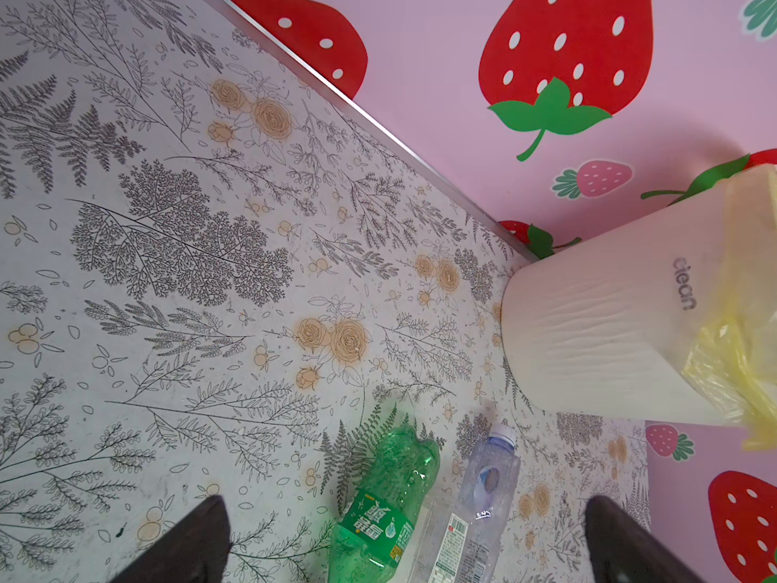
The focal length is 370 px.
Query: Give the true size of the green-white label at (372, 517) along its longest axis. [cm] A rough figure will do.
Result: I'd put the green-white label at (372, 517) at 5 cm.
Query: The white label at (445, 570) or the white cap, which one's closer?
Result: The white label, by the look of it.
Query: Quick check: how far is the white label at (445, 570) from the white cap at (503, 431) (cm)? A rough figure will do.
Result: approx 16 cm
